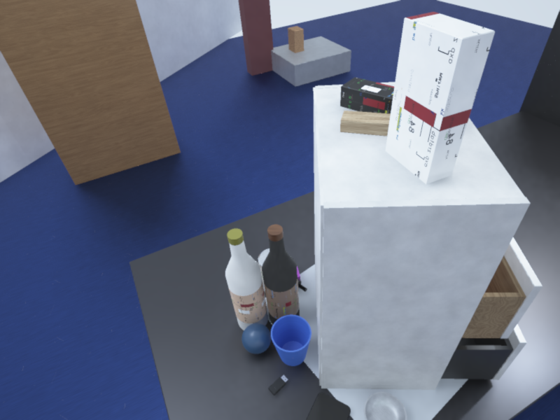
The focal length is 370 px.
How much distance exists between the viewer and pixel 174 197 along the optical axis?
2377 millimetres

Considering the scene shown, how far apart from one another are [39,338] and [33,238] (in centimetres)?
75.3

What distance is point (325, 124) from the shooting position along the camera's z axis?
0.582 metres

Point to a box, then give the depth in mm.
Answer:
(435, 92), 393 mm

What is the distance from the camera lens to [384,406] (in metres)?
0.737

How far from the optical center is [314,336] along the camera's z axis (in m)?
0.865

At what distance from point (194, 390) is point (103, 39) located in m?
2.101

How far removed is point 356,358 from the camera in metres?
0.680

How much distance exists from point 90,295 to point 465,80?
193.6 cm

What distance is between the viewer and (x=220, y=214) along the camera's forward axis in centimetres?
222.4

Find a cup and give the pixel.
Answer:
[291, 339]

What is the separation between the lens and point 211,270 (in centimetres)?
103.6

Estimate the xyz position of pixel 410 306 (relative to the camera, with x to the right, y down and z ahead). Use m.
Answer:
(0.201, 0.149, 0.563)

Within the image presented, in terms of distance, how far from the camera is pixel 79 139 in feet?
7.843

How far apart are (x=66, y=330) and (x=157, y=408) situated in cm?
62.7

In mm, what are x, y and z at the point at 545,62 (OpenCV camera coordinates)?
(1034, -574, 1425)

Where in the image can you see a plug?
(278, 385)

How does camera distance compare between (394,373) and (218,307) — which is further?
(218,307)

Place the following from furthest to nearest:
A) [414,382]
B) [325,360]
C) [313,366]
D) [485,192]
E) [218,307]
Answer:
[218,307]
[313,366]
[414,382]
[325,360]
[485,192]

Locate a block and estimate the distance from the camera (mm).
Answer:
(365, 123), 540 mm

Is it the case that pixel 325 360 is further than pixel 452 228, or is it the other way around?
pixel 325 360
